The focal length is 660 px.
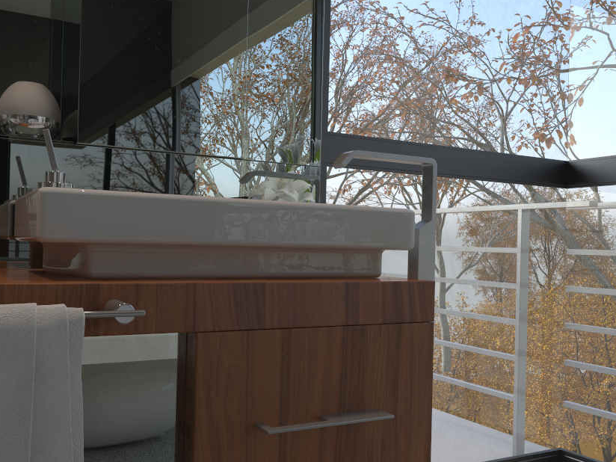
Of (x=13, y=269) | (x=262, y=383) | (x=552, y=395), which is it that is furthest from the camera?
(x=552, y=395)

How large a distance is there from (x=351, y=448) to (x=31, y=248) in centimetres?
78

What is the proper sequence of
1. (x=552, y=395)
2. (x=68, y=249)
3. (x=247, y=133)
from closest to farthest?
1. (x=68, y=249)
2. (x=247, y=133)
3. (x=552, y=395)

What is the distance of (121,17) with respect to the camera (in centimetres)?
149

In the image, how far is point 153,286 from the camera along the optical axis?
1064mm

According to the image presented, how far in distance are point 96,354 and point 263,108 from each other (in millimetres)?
826

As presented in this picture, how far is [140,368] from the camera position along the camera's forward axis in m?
1.10

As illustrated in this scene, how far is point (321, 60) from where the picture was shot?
1.76 meters

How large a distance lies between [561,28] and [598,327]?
3340 millimetres

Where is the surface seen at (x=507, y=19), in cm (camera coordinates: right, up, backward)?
(136, 144, -454)

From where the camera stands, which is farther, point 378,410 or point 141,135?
point 141,135

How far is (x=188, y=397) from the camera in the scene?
44.3 inches

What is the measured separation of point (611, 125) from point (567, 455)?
9.95ft

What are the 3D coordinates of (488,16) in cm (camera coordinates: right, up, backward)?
(124, 147, -458)

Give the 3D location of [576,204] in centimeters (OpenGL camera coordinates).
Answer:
(282, 28, -698)

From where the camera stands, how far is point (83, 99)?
1.44 meters

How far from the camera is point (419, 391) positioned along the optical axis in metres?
1.33

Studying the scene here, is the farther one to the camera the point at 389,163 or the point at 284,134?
the point at 389,163

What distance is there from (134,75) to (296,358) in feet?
2.47

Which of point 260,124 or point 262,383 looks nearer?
point 262,383

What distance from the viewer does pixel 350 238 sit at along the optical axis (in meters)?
1.32

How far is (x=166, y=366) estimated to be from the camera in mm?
1123

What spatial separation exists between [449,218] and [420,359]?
3.26m
